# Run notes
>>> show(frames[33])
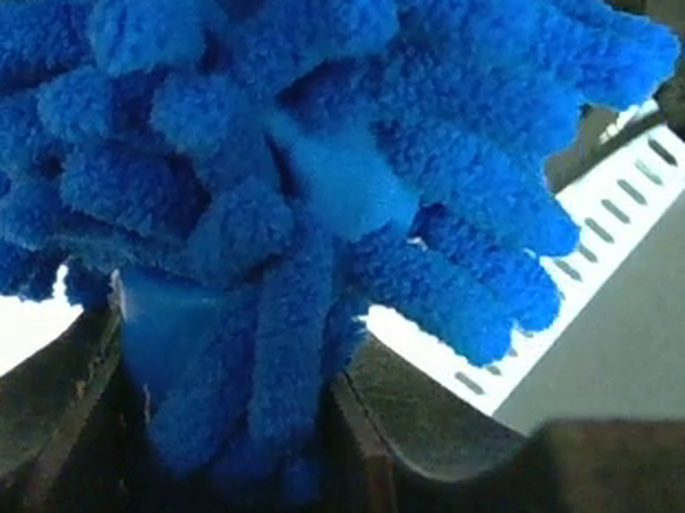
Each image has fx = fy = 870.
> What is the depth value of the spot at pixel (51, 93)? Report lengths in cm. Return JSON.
{"result_cm": 8.6}
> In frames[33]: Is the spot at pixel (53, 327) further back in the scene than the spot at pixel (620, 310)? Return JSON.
{"result": false}
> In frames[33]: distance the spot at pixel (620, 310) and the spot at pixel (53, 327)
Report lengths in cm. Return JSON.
{"result_cm": 25.0}
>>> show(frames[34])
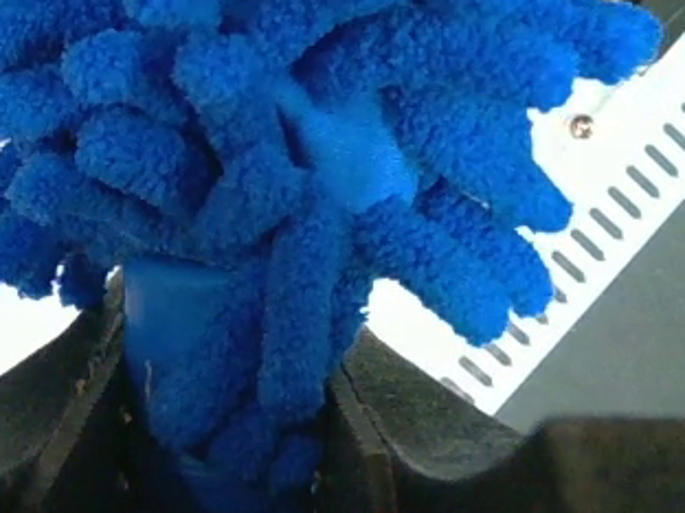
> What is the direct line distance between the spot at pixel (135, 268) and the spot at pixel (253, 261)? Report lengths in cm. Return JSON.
{"result_cm": 1.5}
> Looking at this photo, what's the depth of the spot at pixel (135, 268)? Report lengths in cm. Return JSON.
{"result_cm": 10.0}
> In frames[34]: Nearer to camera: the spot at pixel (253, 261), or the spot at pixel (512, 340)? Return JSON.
{"result": "spot at pixel (253, 261)"}
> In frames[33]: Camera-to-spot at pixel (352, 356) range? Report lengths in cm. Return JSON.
{"result_cm": 10.4}
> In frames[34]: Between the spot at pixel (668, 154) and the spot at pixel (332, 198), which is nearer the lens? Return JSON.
{"result": "spot at pixel (332, 198)"}
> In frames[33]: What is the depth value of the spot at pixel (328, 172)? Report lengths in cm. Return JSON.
{"result_cm": 9.2}
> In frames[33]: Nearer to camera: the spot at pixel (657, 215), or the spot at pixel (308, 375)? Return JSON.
{"result": "spot at pixel (308, 375)"}
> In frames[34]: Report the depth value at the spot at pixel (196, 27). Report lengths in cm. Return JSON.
{"result_cm": 8.5}
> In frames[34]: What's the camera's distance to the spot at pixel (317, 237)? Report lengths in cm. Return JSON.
{"result_cm": 9.4}
